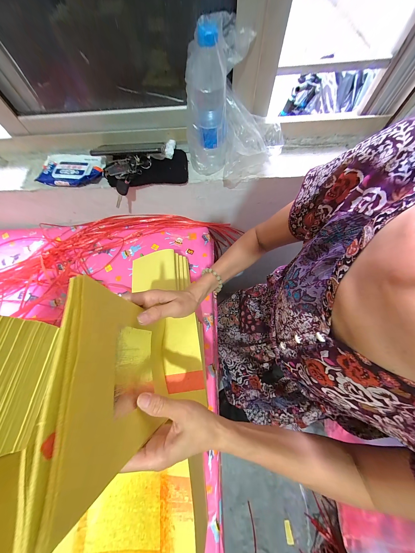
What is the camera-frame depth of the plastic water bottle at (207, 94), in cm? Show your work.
Opposite edges: (205, 15), (205, 175)
Actual size across the line of sight ≈ 33.7 cm
Size in the image = 175 - 15 = 160 px
Focal length ≈ 180 px
Depth = focal length · actual size / size in the image = 180 · 33.7 / 160 = 37.9 cm
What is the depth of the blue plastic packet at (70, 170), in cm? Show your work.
Opposite edges: (40, 172), (103, 174)
Actual size across the line of sight ≈ 17.1 cm
Size in the image = √((103 - 40)² + (174 - 172)²) = 63 px
Depth = focal length · actual size / size in the image = 180 · 17.1 / 63 = 48.9 cm
